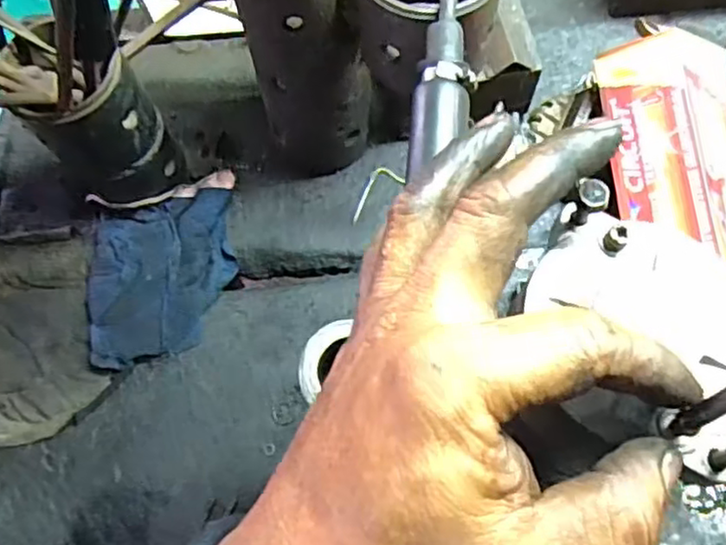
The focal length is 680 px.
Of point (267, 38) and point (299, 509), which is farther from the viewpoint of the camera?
point (267, 38)

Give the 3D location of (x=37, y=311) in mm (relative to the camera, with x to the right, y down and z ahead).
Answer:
(-256, 29, 546)

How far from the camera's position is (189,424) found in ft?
1.777

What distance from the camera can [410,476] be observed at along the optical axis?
0.170m

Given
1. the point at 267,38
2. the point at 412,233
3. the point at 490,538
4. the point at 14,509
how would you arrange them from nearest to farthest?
the point at 490,538 → the point at 412,233 → the point at 267,38 → the point at 14,509

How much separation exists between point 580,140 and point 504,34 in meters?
0.367

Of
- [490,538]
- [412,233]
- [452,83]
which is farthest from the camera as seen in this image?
[452,83]

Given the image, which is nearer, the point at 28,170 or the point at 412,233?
the point at 412,233

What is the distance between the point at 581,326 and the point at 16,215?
561 millimetres

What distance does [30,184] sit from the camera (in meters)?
0.618

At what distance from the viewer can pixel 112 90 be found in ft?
1.437

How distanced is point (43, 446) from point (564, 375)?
476mm

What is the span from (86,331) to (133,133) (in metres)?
0.170

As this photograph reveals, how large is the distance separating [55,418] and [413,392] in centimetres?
44.6

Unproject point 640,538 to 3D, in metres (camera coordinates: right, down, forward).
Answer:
(0.072, 0.068, 0.178)

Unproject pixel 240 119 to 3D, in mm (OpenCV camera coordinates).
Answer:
(-109, -139, 605)

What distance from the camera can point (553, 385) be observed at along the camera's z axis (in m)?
0.175

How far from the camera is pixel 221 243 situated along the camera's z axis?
57.4 cm

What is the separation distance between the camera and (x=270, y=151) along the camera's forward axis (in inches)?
23.77

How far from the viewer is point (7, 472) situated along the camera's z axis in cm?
53.2

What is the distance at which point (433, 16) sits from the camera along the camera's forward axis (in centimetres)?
37.3

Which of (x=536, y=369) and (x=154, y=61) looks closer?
(x=536, y=369)

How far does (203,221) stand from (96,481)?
0.700 ft
